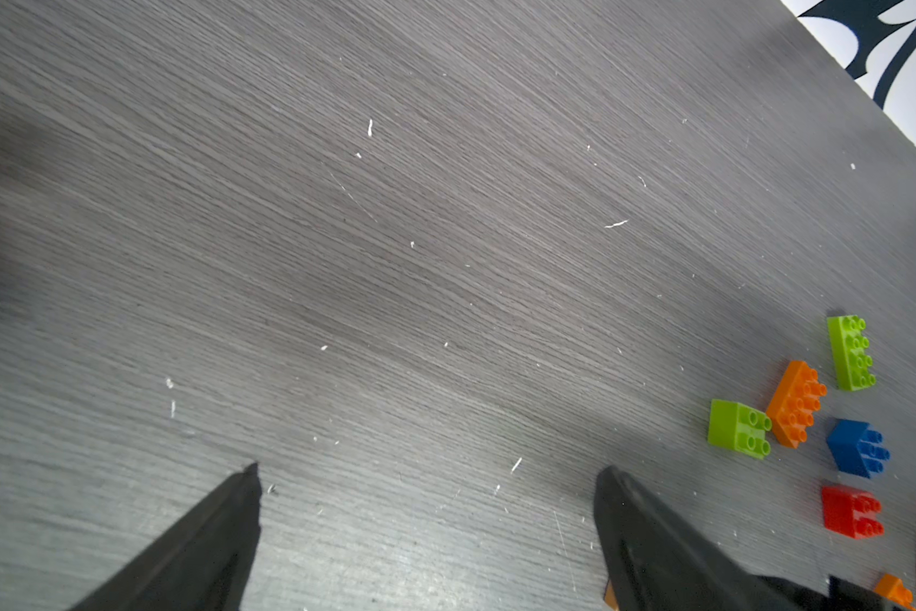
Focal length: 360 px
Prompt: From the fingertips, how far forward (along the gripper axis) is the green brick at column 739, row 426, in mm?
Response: 128

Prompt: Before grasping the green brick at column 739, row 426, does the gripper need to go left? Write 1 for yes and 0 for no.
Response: 0

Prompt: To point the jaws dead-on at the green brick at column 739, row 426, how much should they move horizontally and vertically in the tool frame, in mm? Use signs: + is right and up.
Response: 228, -111

